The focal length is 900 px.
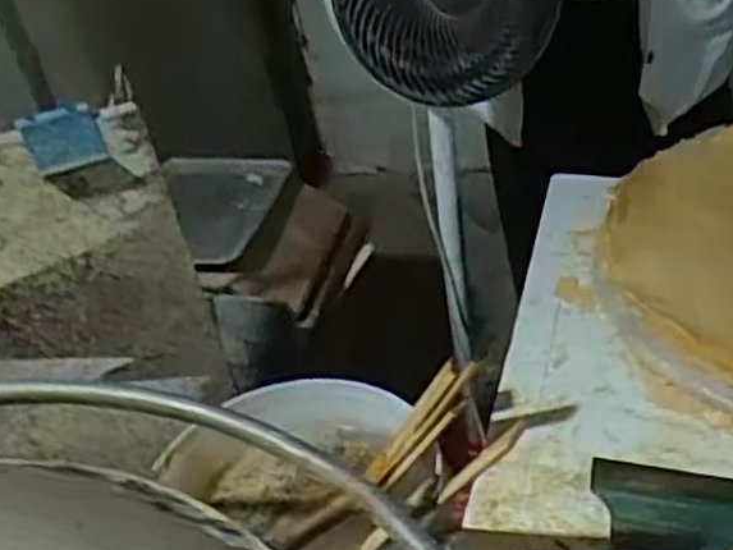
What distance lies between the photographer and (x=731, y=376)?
2.899 ft

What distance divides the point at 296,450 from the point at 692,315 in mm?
488

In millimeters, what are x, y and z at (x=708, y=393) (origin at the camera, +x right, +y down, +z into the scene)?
(356, 123, 889)

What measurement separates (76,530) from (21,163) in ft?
1.459

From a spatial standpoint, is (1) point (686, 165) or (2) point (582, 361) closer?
(2) point (582, 361)

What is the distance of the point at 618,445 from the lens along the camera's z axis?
87.5cm

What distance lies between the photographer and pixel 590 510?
0.805 meters

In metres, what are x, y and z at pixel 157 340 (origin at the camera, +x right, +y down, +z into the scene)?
(-0.226, 0.079, 1.083)

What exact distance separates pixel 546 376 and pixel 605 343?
90 millimetres

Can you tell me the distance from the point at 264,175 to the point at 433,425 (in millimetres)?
911

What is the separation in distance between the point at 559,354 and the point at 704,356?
167 mm

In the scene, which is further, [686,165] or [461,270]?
[461,270]

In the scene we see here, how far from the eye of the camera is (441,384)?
2.965 feet

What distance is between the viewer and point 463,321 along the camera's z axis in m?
1.566

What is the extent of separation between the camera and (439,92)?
45.93 inches

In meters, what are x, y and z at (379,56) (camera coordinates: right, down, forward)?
(0.024, -0.265, 1.162)

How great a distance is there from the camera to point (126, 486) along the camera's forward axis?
2.196 feet

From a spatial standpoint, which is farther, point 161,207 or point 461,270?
point 461,270

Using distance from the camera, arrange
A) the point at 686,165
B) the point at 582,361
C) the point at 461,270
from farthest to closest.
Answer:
the point at 461,270, the point at 686,165, the point at 582,361

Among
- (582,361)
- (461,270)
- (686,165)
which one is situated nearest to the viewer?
(582,361)

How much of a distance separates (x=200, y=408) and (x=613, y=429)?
413mm

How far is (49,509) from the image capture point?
2.155ft

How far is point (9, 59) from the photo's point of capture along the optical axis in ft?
4.912
